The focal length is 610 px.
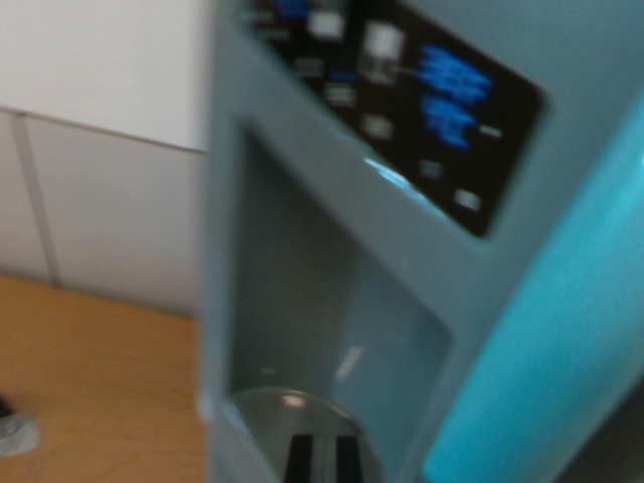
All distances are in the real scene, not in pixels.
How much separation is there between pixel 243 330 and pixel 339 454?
0.460 feet

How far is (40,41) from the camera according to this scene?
40.7 cm

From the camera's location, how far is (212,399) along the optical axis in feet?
0.964

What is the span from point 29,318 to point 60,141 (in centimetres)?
17.5

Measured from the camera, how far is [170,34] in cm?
38.8

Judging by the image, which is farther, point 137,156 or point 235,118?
point 137,156

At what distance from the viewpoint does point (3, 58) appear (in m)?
0.421

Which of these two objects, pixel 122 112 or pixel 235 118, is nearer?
pixel 235 118

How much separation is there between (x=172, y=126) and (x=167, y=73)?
4.2 cm

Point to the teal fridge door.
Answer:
(332, 303)

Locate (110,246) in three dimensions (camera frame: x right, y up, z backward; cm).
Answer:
(-19.0, 0.2, -54.3)

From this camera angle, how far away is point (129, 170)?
18.75 inches

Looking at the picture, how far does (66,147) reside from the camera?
1.544 ft

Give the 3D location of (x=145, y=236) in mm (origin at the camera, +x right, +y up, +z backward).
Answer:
(-155, 10, -527)

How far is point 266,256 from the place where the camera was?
0.808ft

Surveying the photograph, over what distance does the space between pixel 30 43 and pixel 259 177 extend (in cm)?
28.0

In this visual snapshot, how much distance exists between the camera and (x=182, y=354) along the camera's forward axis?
0.552 m
